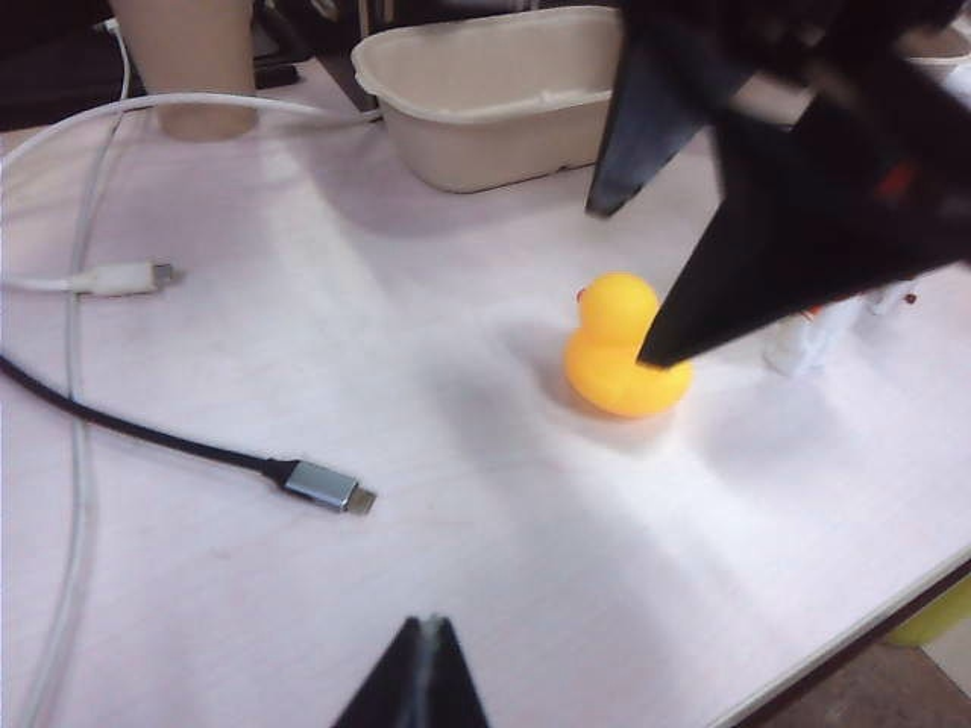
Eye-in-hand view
1. The yellow duck seen at (618, 304) sits on which side of the fingers, left or right?
To grasp the yellow duck seen at (618, 304), the jaws have to slide right.
2. If the gripper moves 0.072m in the direction it points, is it still short of the yellow duck seen at (618, 304), or not?
yep
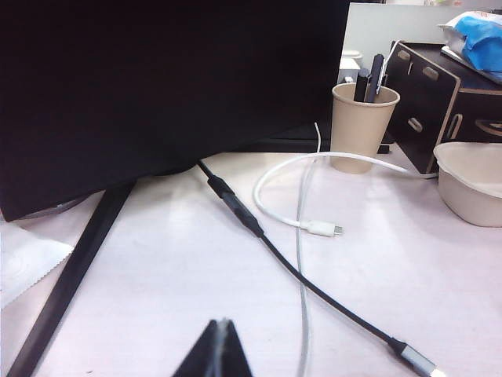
3. The box seen at (449, 104) sits on which side of the fingers, left or right?
To grasp the box seen at (449, 104), the jaws have to slide right.
4. If the gripper moves 0.7m in the direction it points, is it still short of the box seen at (449, 104), or not?
nope
